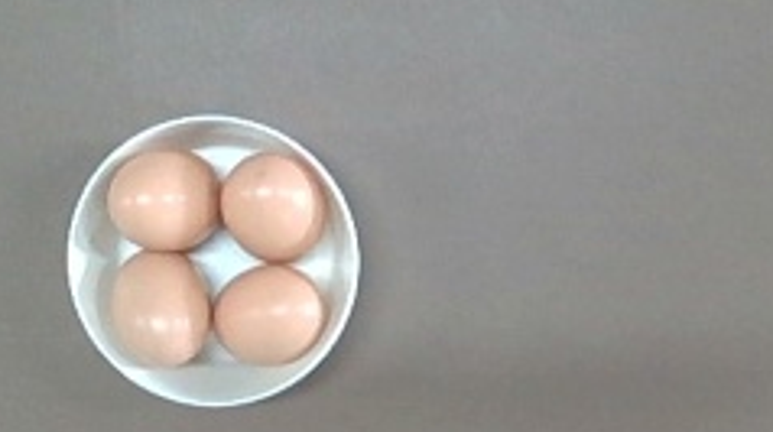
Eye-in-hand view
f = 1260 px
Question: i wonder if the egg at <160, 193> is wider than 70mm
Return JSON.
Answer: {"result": false}

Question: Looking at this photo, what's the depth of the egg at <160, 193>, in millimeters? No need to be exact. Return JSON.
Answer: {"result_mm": 503}

